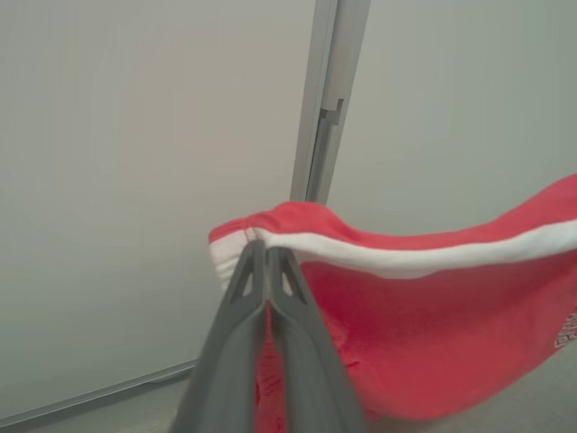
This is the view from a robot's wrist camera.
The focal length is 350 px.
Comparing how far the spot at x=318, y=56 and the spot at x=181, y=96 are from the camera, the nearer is the spot at x=181, y=96.
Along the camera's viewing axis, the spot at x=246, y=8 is 0.32 metres out.
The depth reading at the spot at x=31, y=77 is 0.27 metres.
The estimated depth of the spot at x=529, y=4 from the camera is 0.49 metres.
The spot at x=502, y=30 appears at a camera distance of 0.49 metres.
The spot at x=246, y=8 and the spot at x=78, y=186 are 0.23 metres apart.
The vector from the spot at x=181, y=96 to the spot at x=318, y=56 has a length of 0.16 metres.
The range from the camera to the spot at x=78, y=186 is 0.32 metres.
